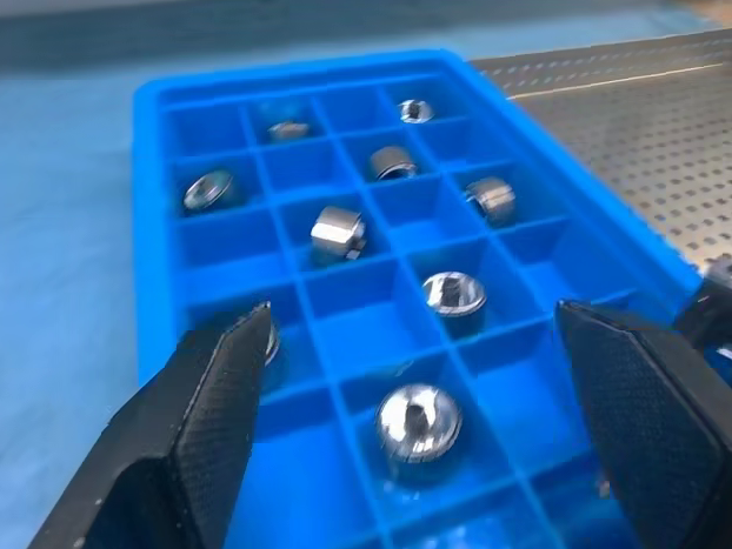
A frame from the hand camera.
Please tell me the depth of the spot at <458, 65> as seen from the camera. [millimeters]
340 millimeters

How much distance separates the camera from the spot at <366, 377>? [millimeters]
198 millimeters

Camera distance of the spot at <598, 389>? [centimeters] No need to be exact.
8 centimeters

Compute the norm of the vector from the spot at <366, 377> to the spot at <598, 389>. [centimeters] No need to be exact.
12 centimeters

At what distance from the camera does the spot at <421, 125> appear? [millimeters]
315 millimeters

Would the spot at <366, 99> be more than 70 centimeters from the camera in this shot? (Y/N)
N

